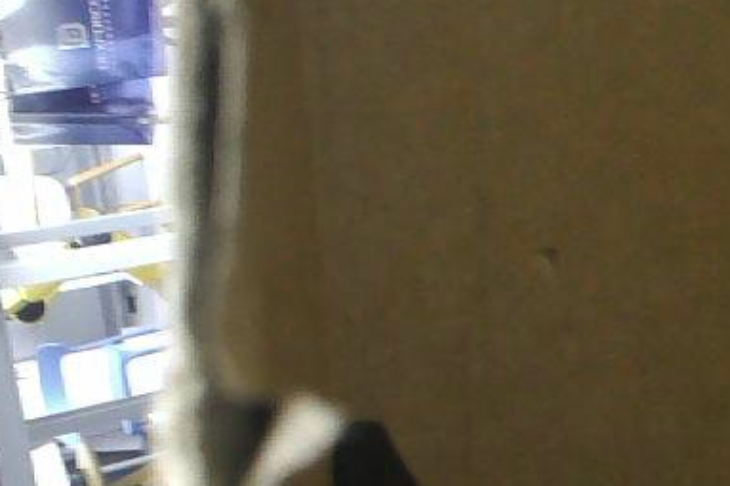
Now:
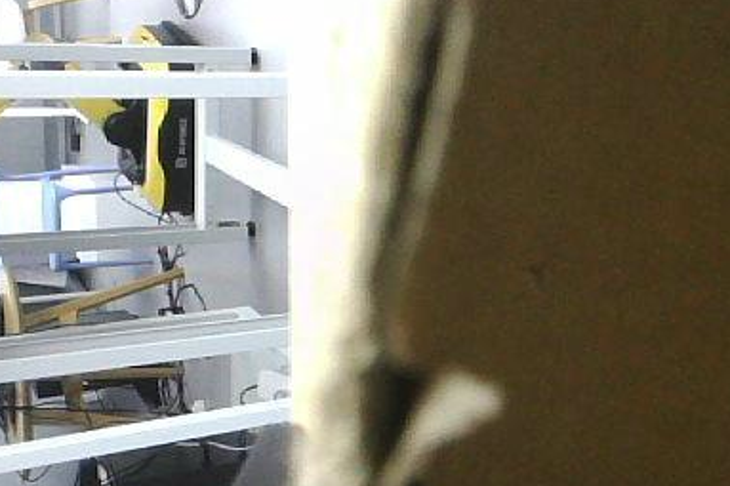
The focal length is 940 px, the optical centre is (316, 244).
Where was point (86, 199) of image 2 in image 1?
[149, 359]
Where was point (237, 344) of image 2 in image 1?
hidden
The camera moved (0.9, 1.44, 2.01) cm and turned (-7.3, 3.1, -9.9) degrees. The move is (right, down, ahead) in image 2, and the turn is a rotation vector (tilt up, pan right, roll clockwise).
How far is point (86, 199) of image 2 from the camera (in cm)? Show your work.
Same point in image 1: (149, 359)
Lens distortion: small
Corrected for the turn = (149, 359) rotated by (7.3, -3.1, 9.9) degrees = (90, 205)
Shift in y = 205 − 199 = 6 px, too small to triangulate
Depth ≈ 331.5 cm
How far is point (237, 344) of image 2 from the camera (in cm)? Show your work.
Same point in image 1: hidden, so can't triangulate
Depth ≈ 208.6 cm
